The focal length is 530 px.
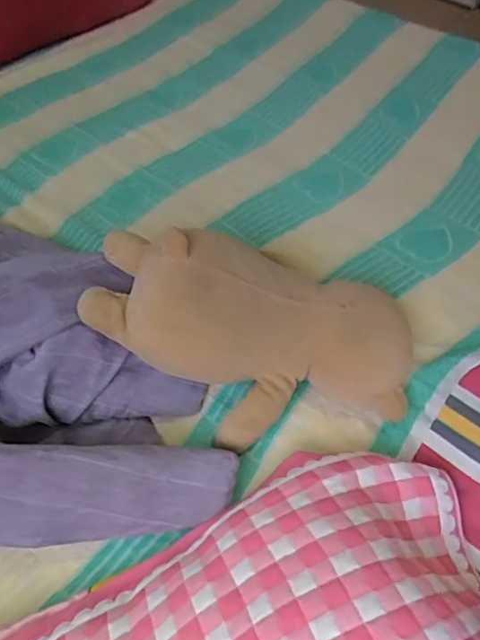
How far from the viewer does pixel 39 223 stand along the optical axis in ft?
3.260

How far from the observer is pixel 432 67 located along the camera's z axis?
1177mm

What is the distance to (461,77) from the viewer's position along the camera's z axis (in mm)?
1122

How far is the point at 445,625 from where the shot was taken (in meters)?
0.458

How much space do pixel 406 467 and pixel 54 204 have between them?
775 millimetres

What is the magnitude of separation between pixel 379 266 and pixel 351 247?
0.417ft

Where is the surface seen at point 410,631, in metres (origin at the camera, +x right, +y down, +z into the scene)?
(0.147, 0.268, 0.447)

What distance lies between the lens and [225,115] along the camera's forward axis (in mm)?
1289

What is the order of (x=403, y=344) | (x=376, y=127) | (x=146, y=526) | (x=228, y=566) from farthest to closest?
(x=376, y=127) → (x=403, y=344) → (x=146, y=526) → (x=228, y=566)

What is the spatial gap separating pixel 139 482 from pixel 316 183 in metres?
0.655

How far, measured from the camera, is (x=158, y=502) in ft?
1.966

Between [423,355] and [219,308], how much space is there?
0.323 meters

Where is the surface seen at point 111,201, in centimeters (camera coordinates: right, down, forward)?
(-24.0, -22.1, 99.8)

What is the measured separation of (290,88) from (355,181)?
277 mm

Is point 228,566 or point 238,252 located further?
point 238,252

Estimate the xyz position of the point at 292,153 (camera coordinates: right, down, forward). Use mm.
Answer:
(112, -350, 1121)

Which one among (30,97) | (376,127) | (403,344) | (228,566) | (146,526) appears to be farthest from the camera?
(30,97)

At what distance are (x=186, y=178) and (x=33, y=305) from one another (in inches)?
17.94

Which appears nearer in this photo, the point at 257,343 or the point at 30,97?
the point at 257,343

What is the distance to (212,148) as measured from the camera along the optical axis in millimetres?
1027

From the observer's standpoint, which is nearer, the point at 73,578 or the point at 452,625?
the point at 452,625

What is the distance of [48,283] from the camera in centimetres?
66.4

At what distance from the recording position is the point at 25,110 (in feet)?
4.062
